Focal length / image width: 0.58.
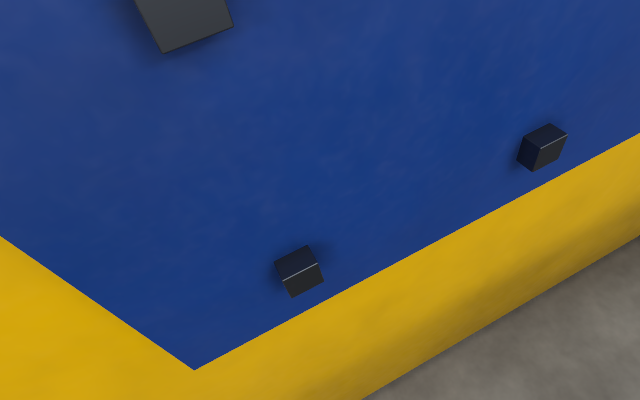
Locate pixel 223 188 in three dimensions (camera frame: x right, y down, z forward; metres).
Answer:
(-0.114, -0.014, 0.445)

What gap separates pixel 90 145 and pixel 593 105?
2.640 ft

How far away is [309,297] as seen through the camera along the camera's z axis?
0.703 meters

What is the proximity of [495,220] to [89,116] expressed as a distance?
1170 millimetres

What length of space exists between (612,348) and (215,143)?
2.295 metres

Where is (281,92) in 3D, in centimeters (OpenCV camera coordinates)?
(-4.0, -11.3, 39.5)

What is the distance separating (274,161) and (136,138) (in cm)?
15.3

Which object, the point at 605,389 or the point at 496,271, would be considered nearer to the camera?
the point at 496,271

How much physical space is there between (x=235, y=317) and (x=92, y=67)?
45.5 centimetres

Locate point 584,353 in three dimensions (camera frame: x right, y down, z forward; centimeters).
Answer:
(132.3, 76.8, 188.0)

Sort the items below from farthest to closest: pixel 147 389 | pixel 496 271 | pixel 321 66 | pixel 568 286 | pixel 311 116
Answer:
pixel 568 286
pixel 496 271
pixel 147 389
pixel 311 116
pixel 321 66

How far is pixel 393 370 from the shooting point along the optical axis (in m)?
1.832

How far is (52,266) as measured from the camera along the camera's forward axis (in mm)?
413

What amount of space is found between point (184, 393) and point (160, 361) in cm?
22.3

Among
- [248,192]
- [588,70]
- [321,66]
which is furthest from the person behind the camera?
[588,70]

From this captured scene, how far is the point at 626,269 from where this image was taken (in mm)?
2108

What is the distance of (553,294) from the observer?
6.862 feet

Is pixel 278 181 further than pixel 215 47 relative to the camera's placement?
Yes

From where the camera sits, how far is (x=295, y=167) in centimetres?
47.3

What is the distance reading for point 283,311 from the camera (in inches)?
27.37

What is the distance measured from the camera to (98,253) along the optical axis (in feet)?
1.406

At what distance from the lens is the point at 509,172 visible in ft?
2.367

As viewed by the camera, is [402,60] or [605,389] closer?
[402,60]
